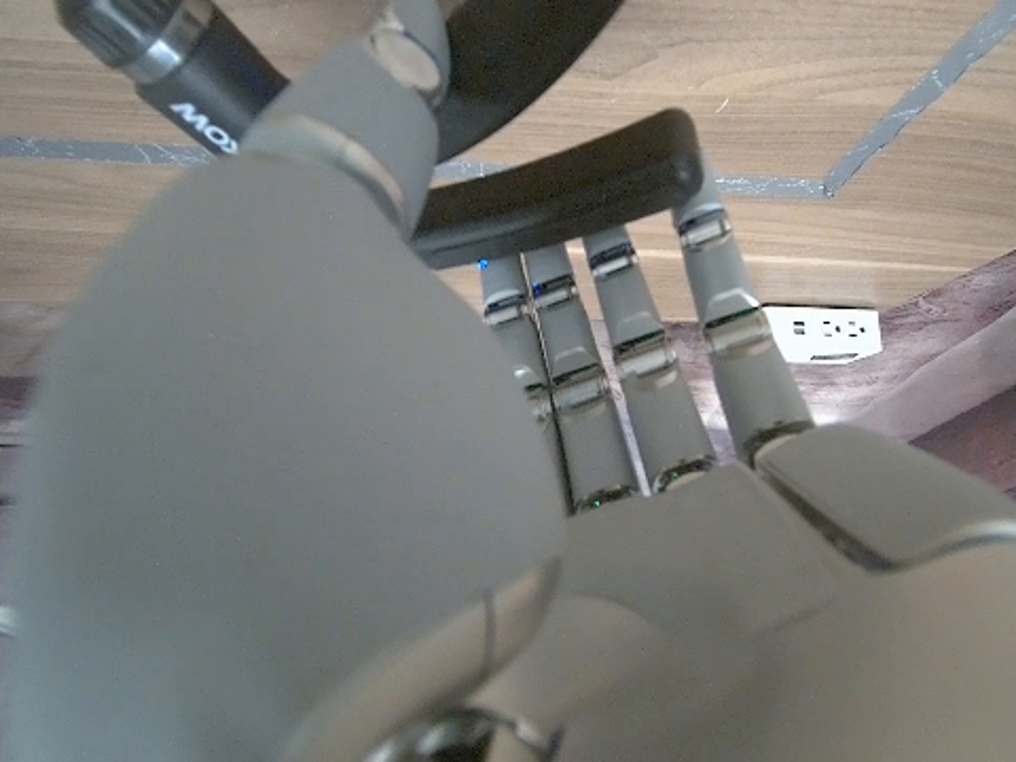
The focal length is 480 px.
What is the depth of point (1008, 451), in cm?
50.8
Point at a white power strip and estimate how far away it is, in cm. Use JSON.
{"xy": [824, 335], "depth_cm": 52.1}
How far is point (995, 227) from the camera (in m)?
0.363
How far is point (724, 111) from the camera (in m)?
0.248
